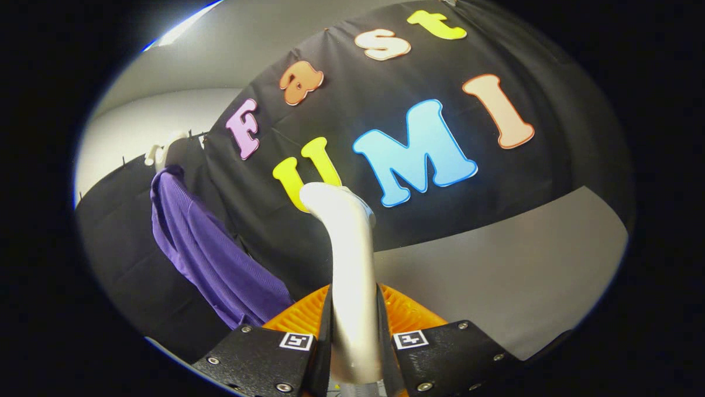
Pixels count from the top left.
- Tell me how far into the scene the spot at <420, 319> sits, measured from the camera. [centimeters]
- 8.0 centimeters
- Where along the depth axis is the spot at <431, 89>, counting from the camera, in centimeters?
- 48.5 centimeters
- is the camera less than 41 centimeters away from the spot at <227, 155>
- no
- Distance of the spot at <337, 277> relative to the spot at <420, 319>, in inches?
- 2.5 inches
